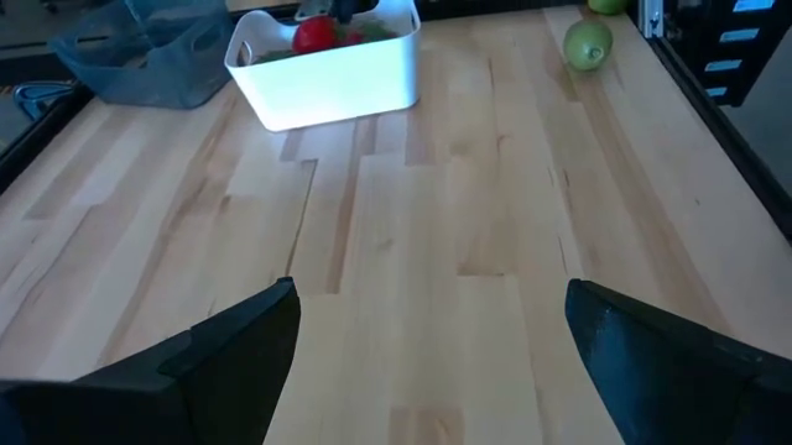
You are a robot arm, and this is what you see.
Printed on a clear overhead transparency and flipped over, which side of the red tomato near 314,36 would the green lime near 589,37 show up on, left or right?
Left
A person faces the camera. To push the green lime near 589,37 toward the red tomato near 314,36, which way should they slide it, their left or right?
Right
